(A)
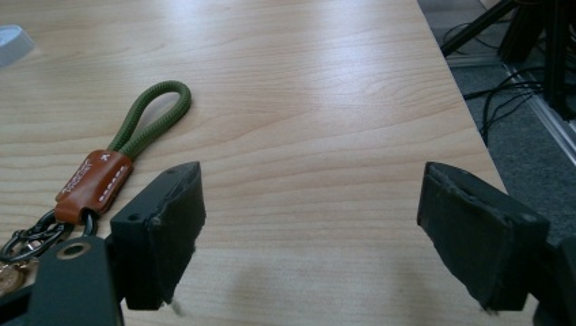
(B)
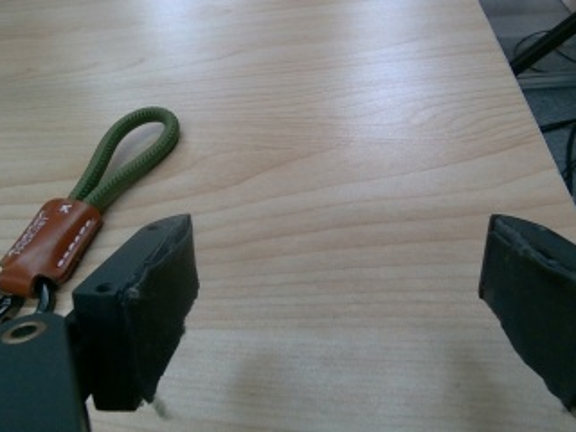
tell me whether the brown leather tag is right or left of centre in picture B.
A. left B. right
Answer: A
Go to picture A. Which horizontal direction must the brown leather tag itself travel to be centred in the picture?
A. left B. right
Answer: B
